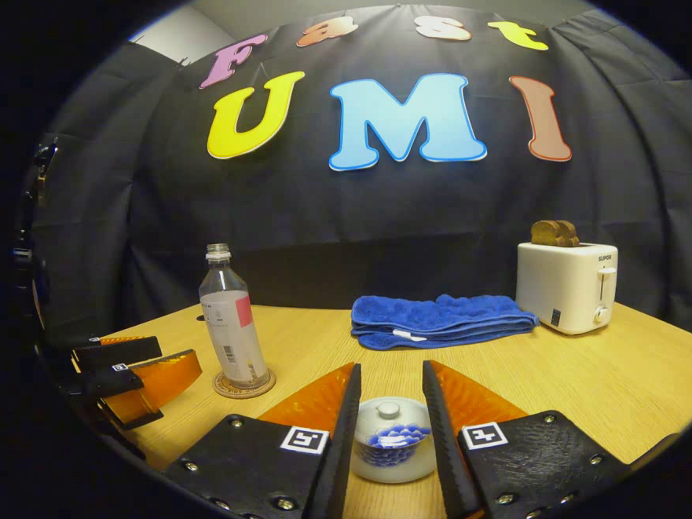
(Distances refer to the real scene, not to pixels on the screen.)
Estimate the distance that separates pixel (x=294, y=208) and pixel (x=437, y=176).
38.0 centimetres
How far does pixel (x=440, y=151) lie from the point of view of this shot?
54.2 centimetres
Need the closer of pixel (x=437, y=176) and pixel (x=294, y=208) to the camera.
Pixel (x=437, y=176)
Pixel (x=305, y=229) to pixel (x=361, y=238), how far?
15.1 centimetres
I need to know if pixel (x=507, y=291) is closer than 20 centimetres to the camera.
No
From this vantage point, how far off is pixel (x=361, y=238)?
61.8 centimetres
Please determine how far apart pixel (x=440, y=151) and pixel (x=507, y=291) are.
44.6 centimetres
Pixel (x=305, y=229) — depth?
64.8 centimetres
